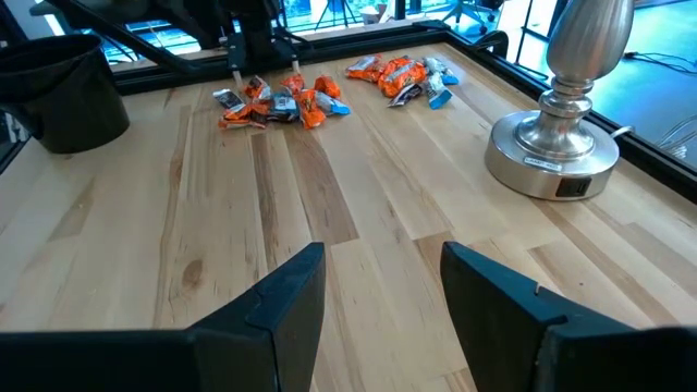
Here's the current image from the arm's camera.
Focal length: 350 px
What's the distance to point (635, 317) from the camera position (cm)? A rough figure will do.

~26 centimeters

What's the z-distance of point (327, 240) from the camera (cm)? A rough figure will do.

~33 centimeters

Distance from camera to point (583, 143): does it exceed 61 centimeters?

No

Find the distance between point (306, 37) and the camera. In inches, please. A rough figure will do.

~29 inches

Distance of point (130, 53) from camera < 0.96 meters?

Yes

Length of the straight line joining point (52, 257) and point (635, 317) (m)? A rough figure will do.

~0.51 meters

